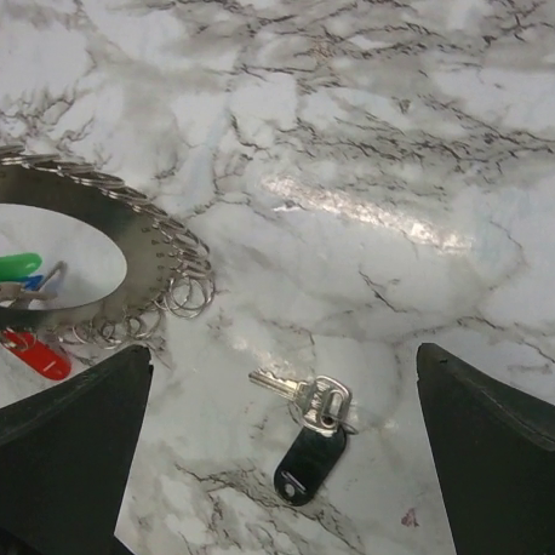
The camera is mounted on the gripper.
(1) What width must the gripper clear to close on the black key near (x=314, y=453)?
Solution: 0.02 m.
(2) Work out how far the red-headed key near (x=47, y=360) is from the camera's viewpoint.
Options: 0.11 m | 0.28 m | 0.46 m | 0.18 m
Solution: 0.28 m
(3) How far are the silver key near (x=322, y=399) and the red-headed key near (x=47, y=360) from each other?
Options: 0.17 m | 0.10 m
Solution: 0.17 m
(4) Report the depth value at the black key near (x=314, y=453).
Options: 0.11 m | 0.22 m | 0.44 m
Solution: 0.22 m
